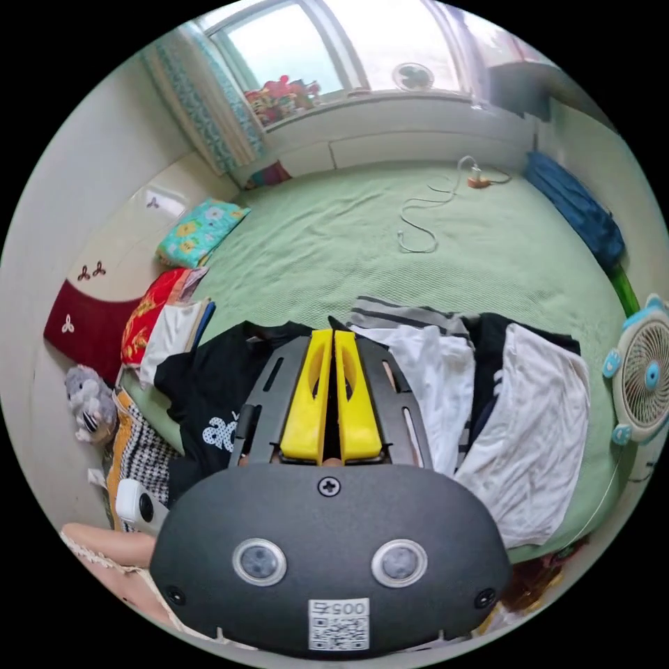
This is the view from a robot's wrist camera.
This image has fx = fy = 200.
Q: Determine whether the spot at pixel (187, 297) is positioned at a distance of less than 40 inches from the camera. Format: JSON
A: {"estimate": true}
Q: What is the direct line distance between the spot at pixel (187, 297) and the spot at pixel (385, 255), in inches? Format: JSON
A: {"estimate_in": 32.3}
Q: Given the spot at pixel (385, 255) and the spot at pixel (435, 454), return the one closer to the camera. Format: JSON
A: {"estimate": "spot at pixel (435, 454)"}
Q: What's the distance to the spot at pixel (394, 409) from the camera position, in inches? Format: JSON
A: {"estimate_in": 2.8}
